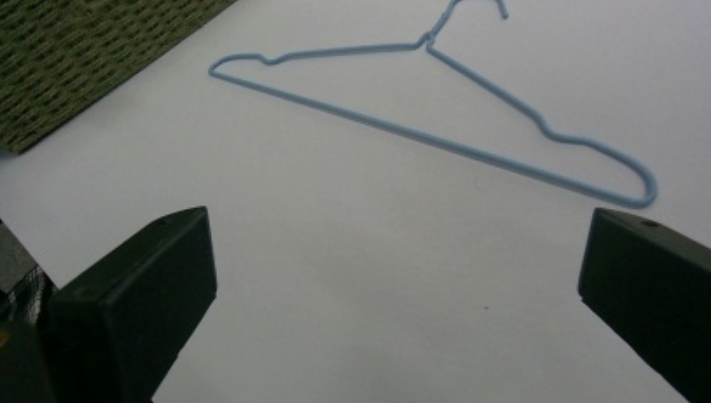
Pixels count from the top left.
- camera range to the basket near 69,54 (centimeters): 37
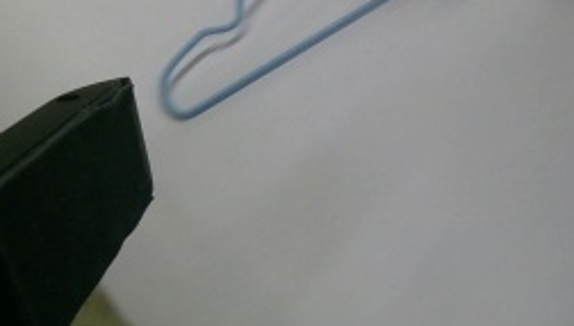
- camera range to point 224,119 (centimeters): 29
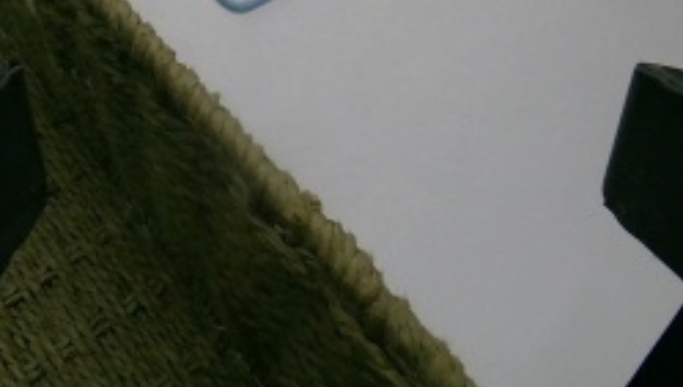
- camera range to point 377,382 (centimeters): 10
